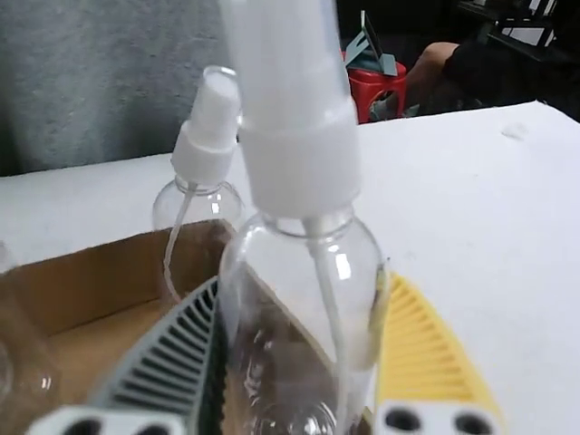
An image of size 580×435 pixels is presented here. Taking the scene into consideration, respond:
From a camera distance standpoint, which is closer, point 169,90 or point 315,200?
point 315,200

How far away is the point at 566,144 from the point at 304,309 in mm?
562

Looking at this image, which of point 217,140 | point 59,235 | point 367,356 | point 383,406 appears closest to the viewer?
point 383,406

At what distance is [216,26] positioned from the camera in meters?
0.391

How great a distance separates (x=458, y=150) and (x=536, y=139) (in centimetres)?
12.4

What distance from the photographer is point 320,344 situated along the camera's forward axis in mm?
96

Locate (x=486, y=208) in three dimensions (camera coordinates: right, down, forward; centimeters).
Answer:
(18.5, -1.0, 39.0)

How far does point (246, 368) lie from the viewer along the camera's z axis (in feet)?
0.356

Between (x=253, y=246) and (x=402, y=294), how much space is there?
0.044 m

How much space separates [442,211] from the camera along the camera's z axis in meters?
0.383

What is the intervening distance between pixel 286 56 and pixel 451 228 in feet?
1.062

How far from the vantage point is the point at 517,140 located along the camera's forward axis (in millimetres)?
523

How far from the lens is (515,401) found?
22.6cm

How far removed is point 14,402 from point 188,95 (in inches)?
11.88

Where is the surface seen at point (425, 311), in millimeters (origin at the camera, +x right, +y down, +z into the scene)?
(33, 23, 102)

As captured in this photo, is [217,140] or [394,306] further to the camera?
[217,140]

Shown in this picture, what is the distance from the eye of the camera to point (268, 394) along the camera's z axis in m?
0.109

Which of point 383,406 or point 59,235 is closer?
point 383,406

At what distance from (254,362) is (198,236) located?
103mm

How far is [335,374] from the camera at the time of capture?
10.1 centimetres

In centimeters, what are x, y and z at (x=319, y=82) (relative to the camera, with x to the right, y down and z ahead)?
(0.5, -2.5, 7.5)

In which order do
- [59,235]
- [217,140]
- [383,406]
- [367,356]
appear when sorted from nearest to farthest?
[383,406], [367,356], [217,140], [59,235]

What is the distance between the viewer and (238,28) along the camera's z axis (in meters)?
0.073
